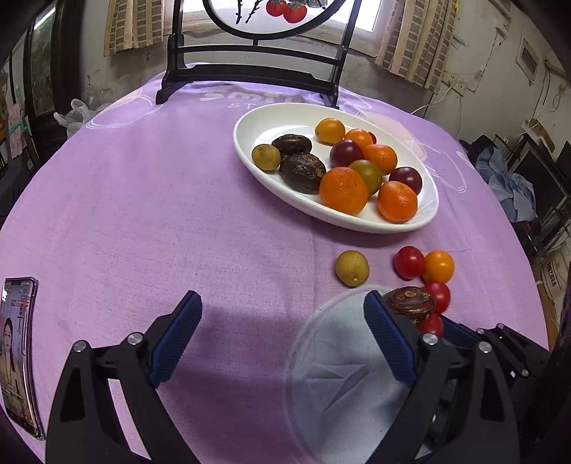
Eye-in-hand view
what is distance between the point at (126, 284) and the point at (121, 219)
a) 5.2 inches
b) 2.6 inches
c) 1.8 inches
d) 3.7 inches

b

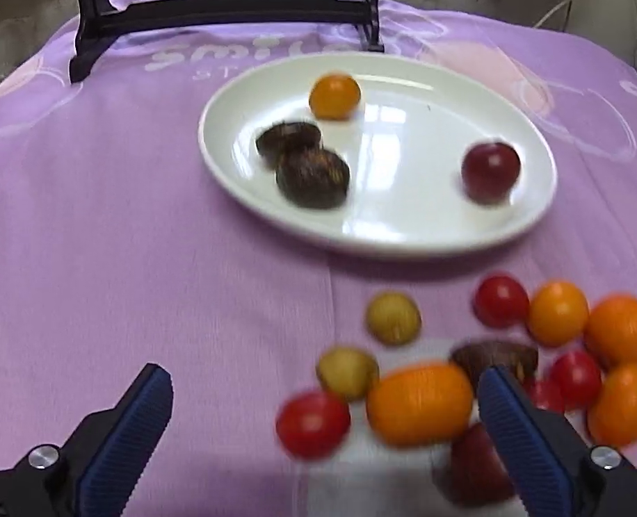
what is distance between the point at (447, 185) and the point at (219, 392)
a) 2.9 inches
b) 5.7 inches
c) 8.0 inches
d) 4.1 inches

c

